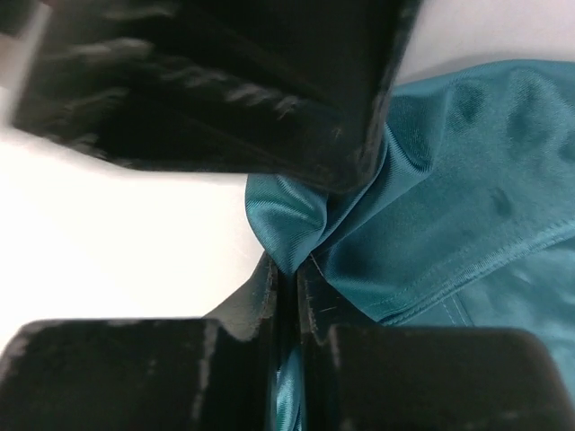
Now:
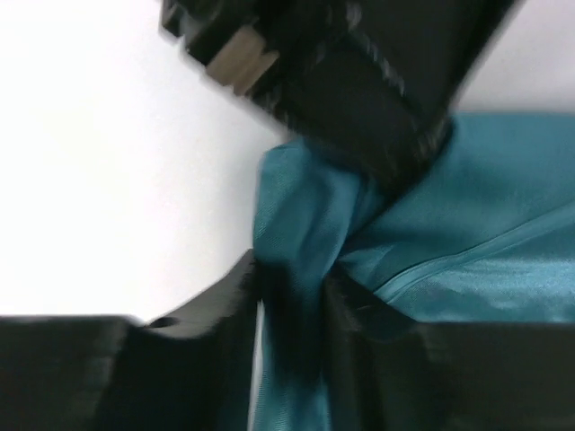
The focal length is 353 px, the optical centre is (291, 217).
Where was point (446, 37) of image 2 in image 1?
moved
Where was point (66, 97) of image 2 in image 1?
out of view
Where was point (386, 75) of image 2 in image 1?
moved
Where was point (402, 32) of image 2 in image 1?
moved
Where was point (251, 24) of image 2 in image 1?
moved
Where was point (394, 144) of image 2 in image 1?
moved
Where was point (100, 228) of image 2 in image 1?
out of view
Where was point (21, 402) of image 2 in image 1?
on the gripper
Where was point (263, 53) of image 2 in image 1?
moved
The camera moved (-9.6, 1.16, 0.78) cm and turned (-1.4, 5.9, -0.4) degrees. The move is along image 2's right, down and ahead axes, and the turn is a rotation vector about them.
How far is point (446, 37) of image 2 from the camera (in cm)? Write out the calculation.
In image 1: it moved, so can't triangulate
Depth by eye ≈ 8.3 cm
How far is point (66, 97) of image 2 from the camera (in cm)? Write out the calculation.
In image 1: out of view, so can't triangulate
Depth by eye ≈ 13.9 cm
